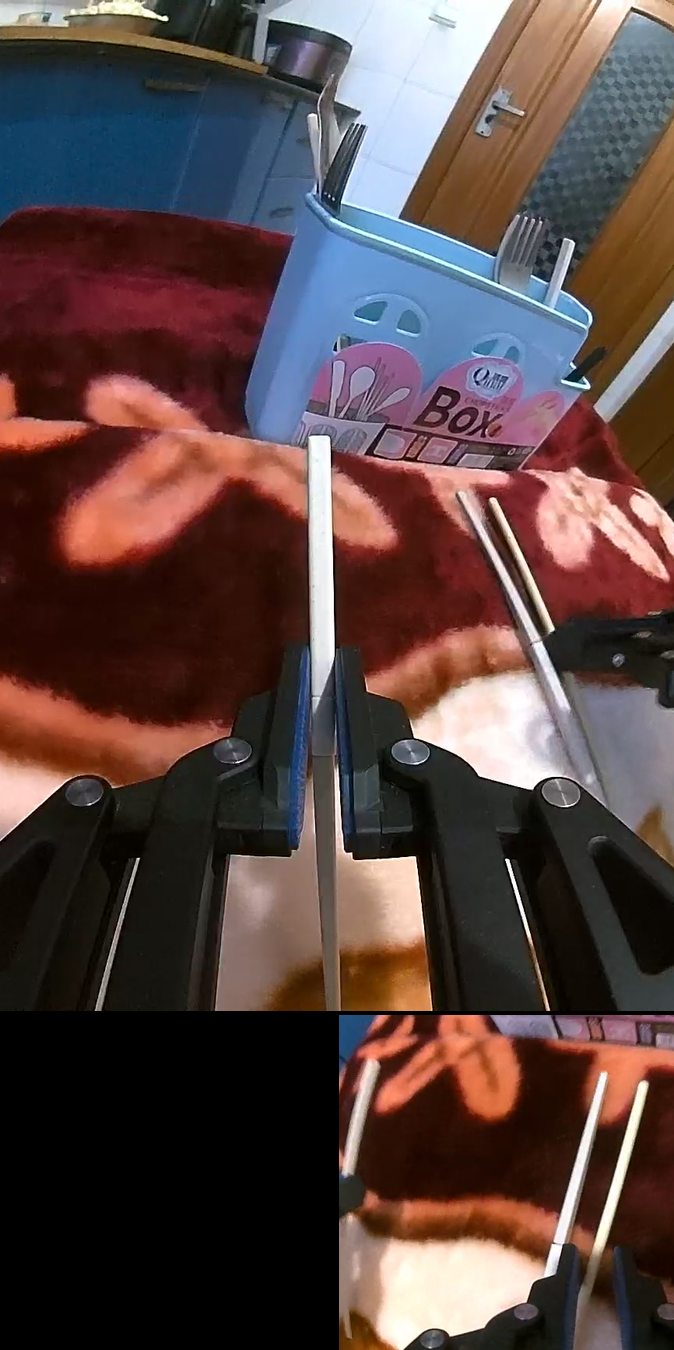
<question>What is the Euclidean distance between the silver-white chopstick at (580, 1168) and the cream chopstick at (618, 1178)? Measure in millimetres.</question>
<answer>~18 millimetres</answer>
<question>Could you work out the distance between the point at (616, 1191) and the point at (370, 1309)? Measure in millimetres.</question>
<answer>~170 millimetres</answer>
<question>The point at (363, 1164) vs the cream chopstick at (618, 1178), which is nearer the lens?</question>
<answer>That's the cream chopstick at (618, 1178).</answer>
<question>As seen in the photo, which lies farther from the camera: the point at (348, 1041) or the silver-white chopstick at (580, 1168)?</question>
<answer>Probably the point at (348, 1041).</answer>
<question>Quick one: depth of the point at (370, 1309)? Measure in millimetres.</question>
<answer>Its depth is about 179 millimetres.</answer>
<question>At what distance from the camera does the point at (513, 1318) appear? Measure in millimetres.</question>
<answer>The point at (513, 1318) sits about 75 millimetres away.</answer>
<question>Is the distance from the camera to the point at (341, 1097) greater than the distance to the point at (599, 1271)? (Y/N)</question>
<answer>Y.</answer>
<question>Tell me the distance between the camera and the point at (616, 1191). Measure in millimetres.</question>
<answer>126 millimetres.</answer>
